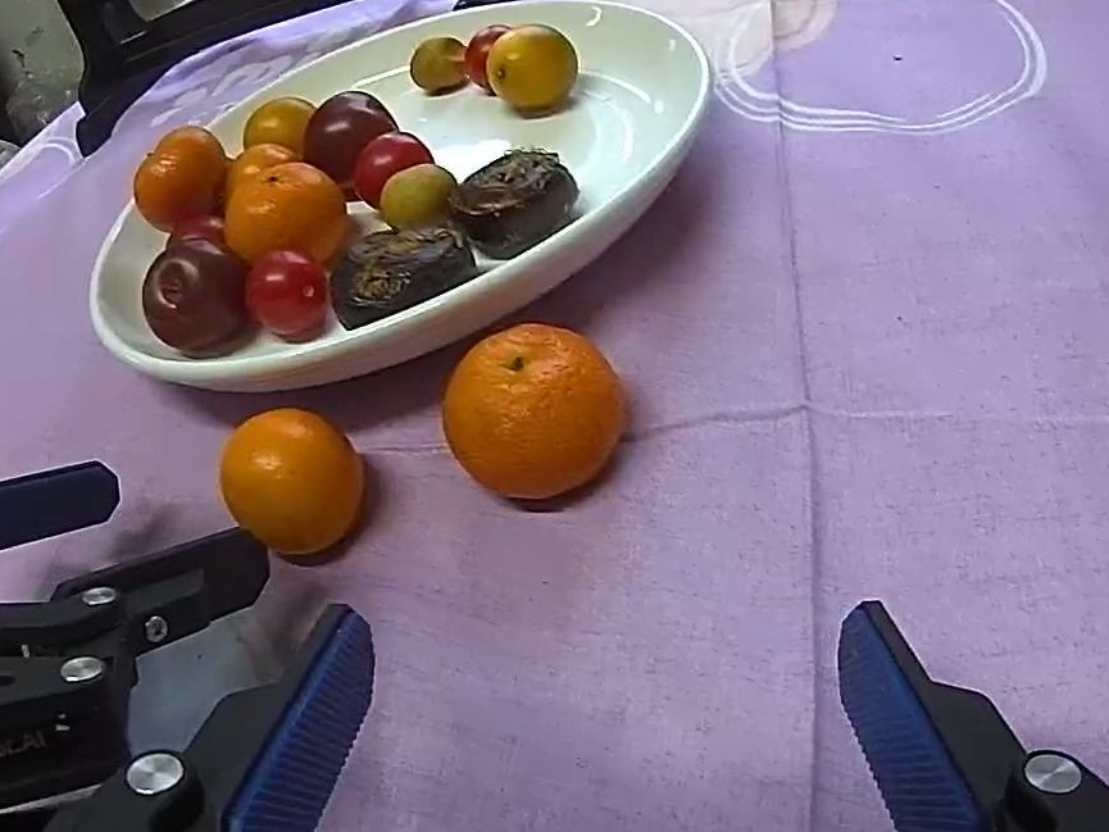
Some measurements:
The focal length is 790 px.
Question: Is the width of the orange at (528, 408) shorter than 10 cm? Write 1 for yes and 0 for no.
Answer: 1

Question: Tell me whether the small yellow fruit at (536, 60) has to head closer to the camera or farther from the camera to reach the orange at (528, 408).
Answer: Closer.

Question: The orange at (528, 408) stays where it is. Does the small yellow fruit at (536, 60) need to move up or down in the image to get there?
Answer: Down.

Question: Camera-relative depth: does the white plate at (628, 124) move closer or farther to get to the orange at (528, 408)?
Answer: Closer.

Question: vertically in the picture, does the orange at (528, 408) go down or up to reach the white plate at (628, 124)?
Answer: Up.

